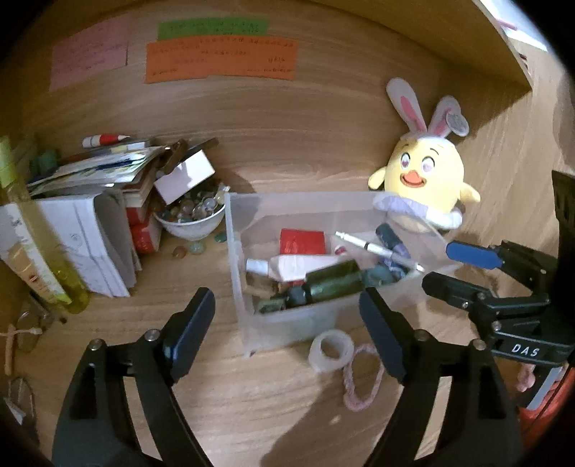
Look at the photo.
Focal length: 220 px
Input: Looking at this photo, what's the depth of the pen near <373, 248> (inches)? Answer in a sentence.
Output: The estimated depth of the pen near <373, 248> from the camera is 11.4 in.
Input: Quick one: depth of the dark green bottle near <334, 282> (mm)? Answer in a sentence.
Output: In this image, the depth of the dark green bottle near <334, 282> is roughly 202 mm.
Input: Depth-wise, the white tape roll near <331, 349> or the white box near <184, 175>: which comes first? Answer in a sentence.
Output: The white tape roll near <331, 349> and the white box near <184, 175> differ in depth, and the closer of them is the white tape roll.
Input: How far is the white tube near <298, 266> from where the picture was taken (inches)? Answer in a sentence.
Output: The distance between the lens and the white tube near <298, 266> is 9.6 in.
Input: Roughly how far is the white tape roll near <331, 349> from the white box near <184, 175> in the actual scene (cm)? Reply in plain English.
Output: Straight-line distance, the white tape roll near <331, 349> to the white box near <184, 175>: 25.1 cm.
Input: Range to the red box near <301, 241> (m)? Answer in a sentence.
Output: The estimated depth of the red box near <301, 241> from the camera is 0.271 m.
